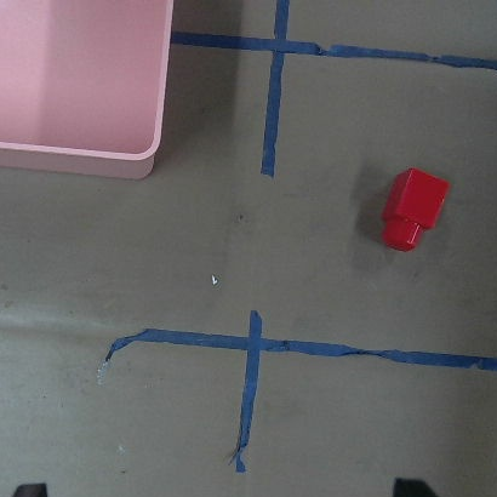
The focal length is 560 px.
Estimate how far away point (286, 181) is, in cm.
44.9
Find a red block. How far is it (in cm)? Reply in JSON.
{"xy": [417, 196], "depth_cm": 41.7}
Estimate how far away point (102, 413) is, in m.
0.445
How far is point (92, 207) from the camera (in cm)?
44.7
